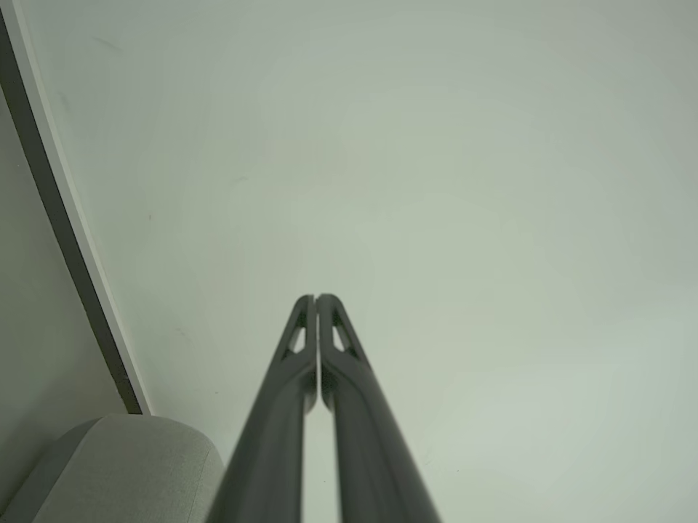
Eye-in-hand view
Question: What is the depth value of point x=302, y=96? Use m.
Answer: 0.566 m

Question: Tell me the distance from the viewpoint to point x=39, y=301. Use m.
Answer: 0.594 m

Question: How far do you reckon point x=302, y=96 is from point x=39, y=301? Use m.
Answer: 0.609 m

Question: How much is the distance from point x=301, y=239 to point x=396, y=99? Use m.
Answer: 0.289 m

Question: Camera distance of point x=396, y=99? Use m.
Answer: 0.580 m

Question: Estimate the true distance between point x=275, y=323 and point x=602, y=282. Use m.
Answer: 0.681 m

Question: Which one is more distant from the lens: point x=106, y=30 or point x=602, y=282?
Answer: Point x=602, y=282

